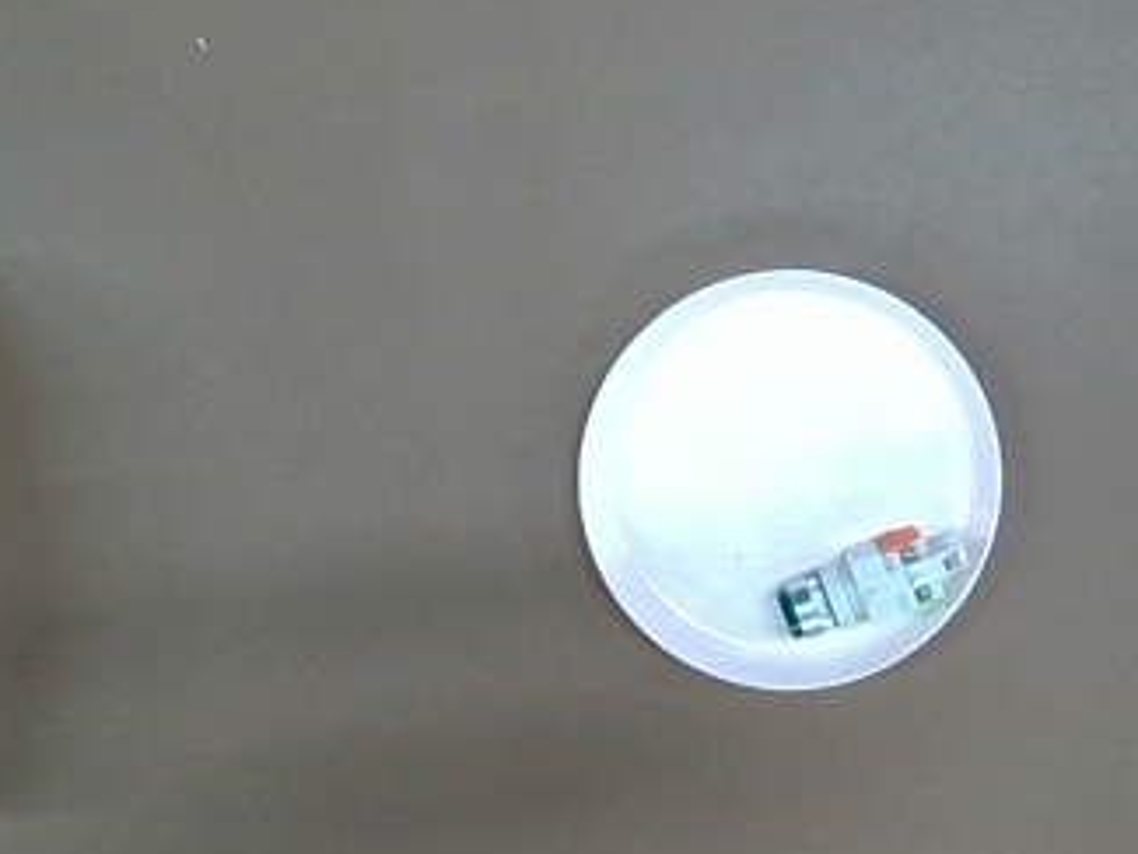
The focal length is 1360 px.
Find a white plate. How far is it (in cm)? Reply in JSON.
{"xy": [789, 418], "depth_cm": 59.7}
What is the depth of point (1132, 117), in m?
0.587
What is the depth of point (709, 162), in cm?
59.0
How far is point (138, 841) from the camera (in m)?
0.629
